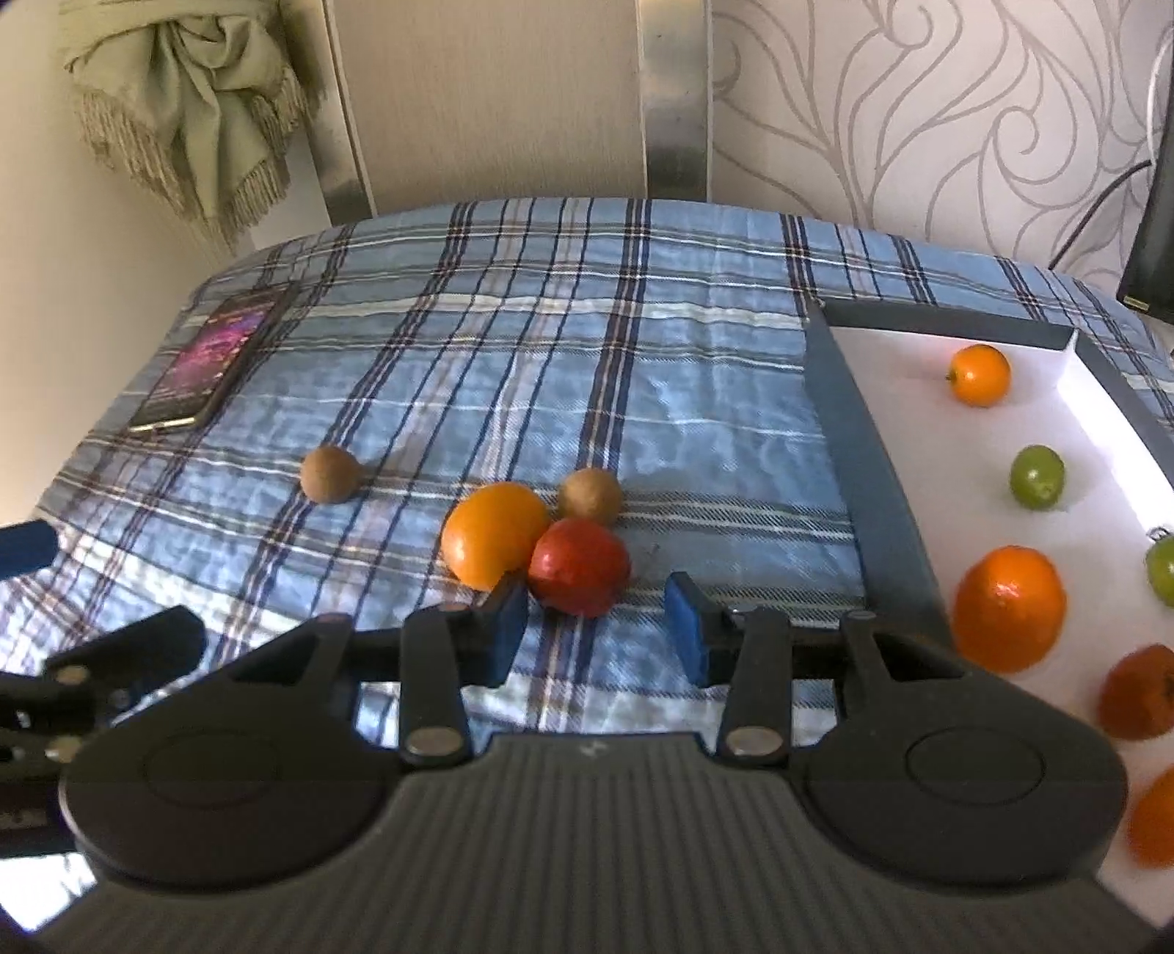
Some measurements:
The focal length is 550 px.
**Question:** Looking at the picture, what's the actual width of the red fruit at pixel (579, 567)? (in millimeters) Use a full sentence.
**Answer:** The breadth of the red fruit at pixel (579, 567) is about 30 millimeters.

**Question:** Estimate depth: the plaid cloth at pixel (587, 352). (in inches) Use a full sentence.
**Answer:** The plaid cloth at pixel (587, 352) appears at a camera distance of 10.6 inches.

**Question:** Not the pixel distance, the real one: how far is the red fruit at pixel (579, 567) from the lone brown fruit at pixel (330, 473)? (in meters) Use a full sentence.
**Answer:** The lone brown fruit at pixel (330, 473) lies at a distance from the red fruit at pixel (579, 567) of about 0.114 meters.

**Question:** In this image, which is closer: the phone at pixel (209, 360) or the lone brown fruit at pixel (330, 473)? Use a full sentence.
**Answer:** Between the lone brown fruit at pixel (330, 473) and the phone at pixel (209, 360), the nearer to the camera turns out to be the lone brown fruit.

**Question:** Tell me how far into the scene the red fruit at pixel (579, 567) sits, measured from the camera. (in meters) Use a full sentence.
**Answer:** The depth of the red fruit at pixel (579, 567) is 0.155 meters.

